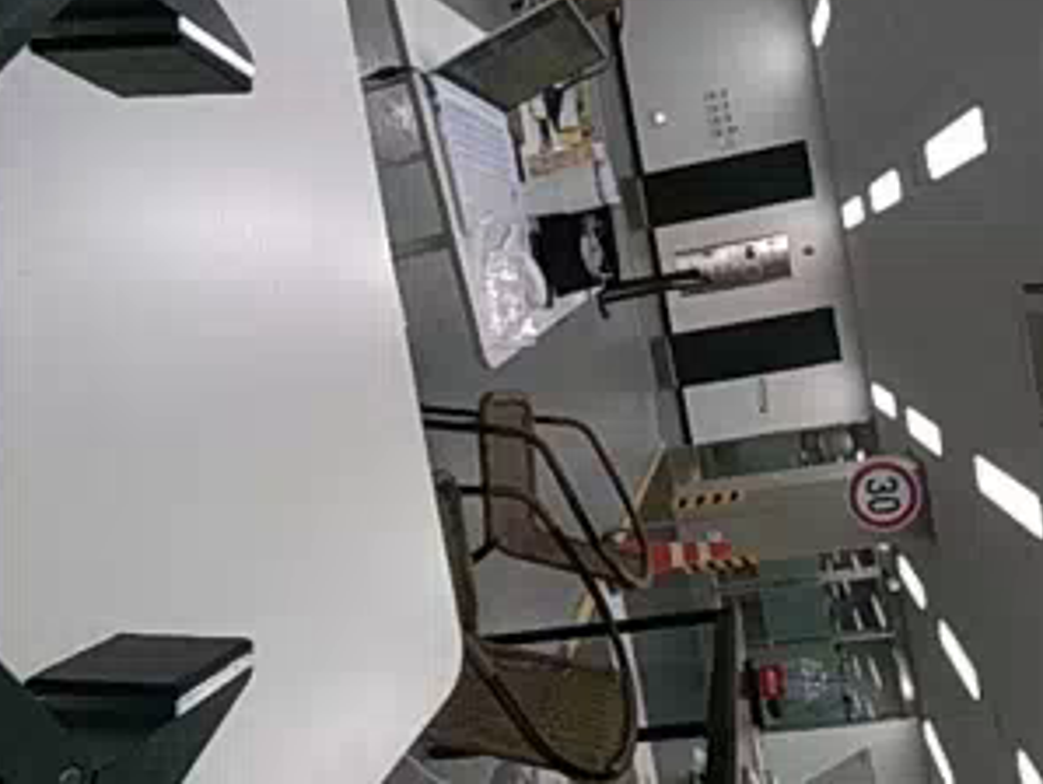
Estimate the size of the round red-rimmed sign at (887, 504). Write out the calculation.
Real span ≈ 43.5 cm
Edge pixels: (887, 460), (887, 530)
Apparent span = 530 - 460 = 70 px
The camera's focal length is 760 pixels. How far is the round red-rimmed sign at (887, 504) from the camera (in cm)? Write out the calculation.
Depth = focal length * real span / apparent span = 760 * 43.5 / 70 = 472.3 cm
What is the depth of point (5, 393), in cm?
30.9
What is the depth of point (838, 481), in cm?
777.1
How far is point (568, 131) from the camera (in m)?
1.919
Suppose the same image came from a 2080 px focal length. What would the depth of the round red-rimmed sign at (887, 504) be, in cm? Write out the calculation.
Depth = focal length * real span / apparent span = 2080 * 43.5 / 70 = 1292.6 cm
